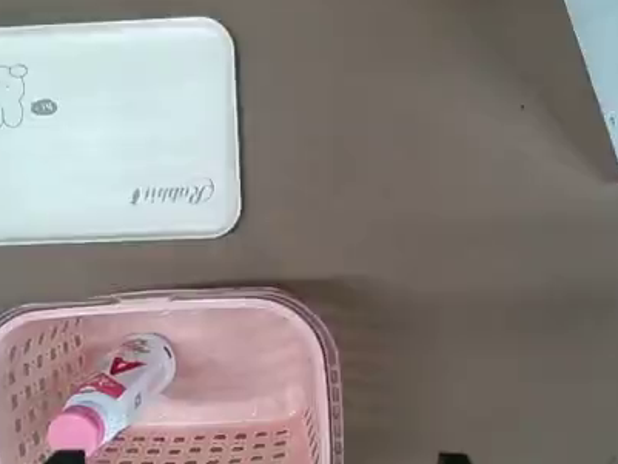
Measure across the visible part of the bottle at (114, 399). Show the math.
Real size: about 5.3 cm
Opposite edges: (90, 376), (135, 419)
Apparent size = sqrt((135 - 90)^2 + (419 - 376)^2) = 62 px
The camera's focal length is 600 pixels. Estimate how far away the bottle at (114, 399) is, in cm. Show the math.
Distance from the camera = focal length * real size / apparent size = 600 * 5.3 / 62 = 51.3 cm
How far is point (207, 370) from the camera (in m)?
0.65
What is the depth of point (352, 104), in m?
0.61
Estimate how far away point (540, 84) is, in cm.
59.6
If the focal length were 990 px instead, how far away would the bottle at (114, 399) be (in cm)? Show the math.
Distance from the camera = focal length * real size / apparent size = 990 * 5.3 / 62 = 84.6 cm
